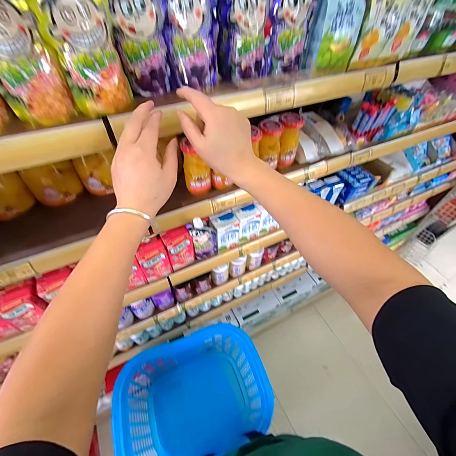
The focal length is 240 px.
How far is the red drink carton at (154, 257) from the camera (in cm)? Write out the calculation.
Edges: (145, 242), (162, 278)
True span ≈ 10.0 cm
Apparent span = sqrt((162 - 145)^2 + (278 - 242)^2) = 40 px
Depth = focal length * true span / apparent span = 240 * 10.0 / 40 = 60.0 cm
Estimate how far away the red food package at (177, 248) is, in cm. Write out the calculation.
Edges: (172, 229), (187, 266)
True span ≈ 10.4 cm
Apparent span = sqrt((187 - 172)^2 + (266 - 229)^2) = 40 px
Depth = focal length * true span / apparent span = 240 * 10.4 / 40 = 62.4 cm
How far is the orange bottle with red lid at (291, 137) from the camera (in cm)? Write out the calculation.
Edges: (290, 112), (289, 166)
True span ≈ 13.8 cm
Apparent span = sqrt((290 - 289)^2 + (166 - 112)^2) = 54 px
Depth = focal length * true span / apparent span = 240 * 13.8 / 54 = 61.3 cm
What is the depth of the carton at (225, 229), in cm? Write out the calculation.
Edges: (222, 213), (231, 248)
True span ≈ 10.0 cm
Apparent span = sqrt((231 - 222)^2 + (248 - 213)^2) = 36 px
Depth = focal length * true span / apparent span = 240 * 10.0 / 36 = 66.7 cm
